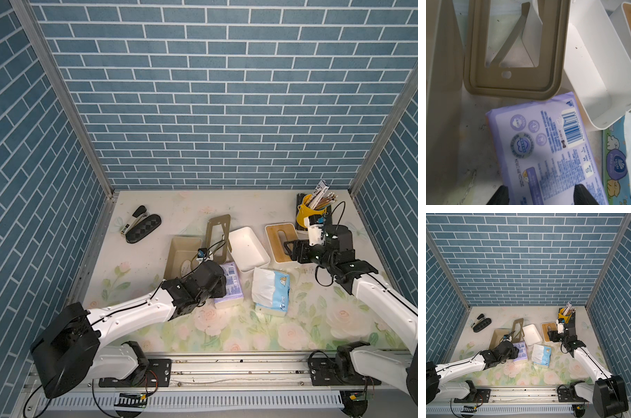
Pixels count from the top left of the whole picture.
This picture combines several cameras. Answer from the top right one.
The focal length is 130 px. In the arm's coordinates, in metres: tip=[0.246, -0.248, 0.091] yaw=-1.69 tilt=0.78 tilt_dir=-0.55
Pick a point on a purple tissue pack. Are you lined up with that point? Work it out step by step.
Purple tissue pack: at (547, 141)
Going straight down, the gripper lands at: (536, 183)
Offset right in the image ≈ 0.009 m
Offset up in the image ≈ 0.030 m
Image right, in the arm's axes = (cos(yaw), sin(yaw)) = (cos(-1.69), sin(-1.69)) = (-0.119, -0.993)
Image up, in the arm's axes = (-sin(yaw), cos(yaw)) = (0.993, -0.119)
Move = offset right · image right + offset up · image up = 0.009 · (-0.119, -0.993) + 0.030 · (0.993, -0.119) = (0.029, -0.013) m
New position = tip + move = (0.246, -0.248) + (0.029, -0.013) = (0.275, -0.261) m
Length of the move = √(0.029² + (-0.013)²) = 0.032 m
Lined up (within 0.02 m)? 0.032 ≥ 0.02, so no
